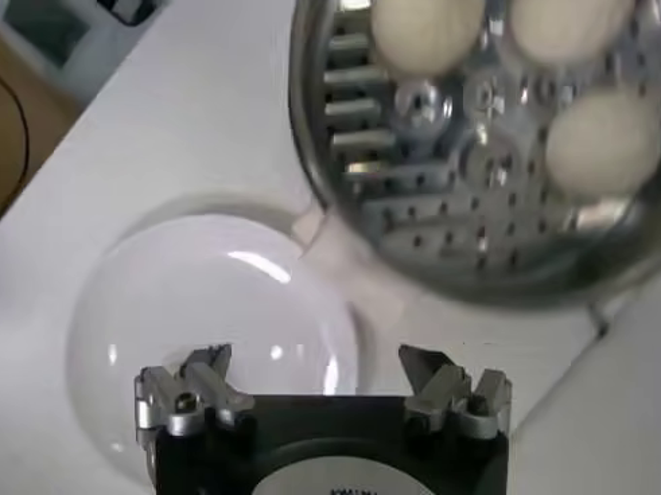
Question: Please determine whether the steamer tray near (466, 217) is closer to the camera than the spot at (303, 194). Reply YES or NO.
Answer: YES

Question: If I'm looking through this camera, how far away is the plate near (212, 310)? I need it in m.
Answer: About 0.473 m

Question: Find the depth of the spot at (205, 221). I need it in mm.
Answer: About 442 mm

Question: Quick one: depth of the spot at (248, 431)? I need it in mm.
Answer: About 141 mm

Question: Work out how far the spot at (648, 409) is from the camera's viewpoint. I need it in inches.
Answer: About 20.9 in

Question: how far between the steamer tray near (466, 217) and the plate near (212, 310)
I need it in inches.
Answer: About 11.1 in

